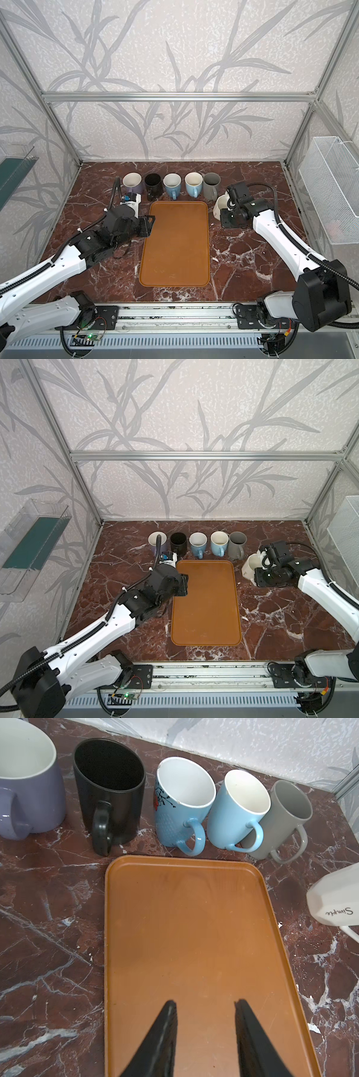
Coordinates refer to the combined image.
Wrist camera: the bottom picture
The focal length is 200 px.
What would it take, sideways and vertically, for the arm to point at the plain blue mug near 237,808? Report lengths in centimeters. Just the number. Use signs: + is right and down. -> 5.0, -6.4
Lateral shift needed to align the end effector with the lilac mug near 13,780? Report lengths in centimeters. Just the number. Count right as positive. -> -19.0
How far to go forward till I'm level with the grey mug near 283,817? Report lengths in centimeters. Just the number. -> 28.0
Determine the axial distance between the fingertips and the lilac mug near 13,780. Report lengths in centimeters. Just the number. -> 16.9
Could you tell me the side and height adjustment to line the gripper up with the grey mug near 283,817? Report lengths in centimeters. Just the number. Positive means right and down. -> 13.0, -4.9
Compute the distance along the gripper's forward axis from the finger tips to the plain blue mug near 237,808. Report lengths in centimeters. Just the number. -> 25.6
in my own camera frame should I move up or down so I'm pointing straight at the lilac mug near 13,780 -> up
